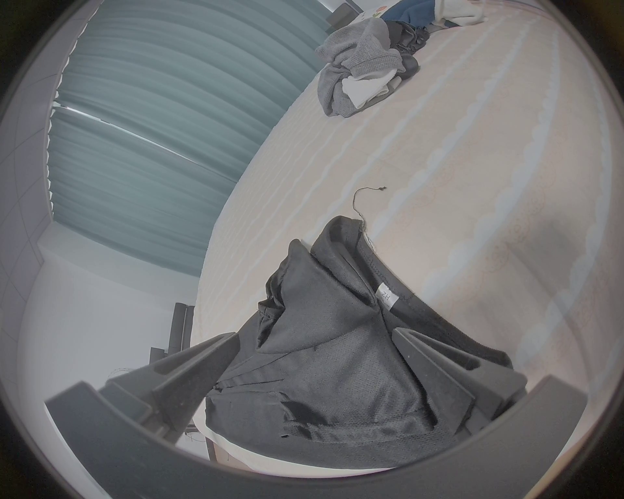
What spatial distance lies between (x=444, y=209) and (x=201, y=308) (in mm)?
977

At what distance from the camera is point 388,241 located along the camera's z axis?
148 mm

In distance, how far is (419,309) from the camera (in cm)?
10.8

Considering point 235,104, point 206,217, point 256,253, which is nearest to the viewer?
point 256,253

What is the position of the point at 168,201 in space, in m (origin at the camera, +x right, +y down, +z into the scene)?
(-1.517, -0.511, 1.420)

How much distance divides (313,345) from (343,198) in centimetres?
17.9

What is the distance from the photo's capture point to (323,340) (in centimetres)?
15.2

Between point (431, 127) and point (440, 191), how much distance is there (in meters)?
0.092

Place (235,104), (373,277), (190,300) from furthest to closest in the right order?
1. (190,300)
2. (235,104)
3. (373,277)

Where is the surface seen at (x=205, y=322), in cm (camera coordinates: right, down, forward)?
(-43.9, 30.0, 59.3)

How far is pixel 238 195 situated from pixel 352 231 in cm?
89.4

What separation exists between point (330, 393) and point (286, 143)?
0.645 meters

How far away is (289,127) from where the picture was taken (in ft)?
1.966

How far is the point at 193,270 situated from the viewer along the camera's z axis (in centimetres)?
224.0

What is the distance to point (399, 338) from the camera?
0.271ft

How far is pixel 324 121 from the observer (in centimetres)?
35.3

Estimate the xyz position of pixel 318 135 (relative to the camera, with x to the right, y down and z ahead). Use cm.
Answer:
(1.5, -26.2, 34.4)

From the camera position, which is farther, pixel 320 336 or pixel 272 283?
pixel 272 283

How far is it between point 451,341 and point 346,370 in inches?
3.44

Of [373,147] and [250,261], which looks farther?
[250,261]

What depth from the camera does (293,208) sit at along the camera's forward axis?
0.307 meters

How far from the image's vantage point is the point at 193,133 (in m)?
1.058
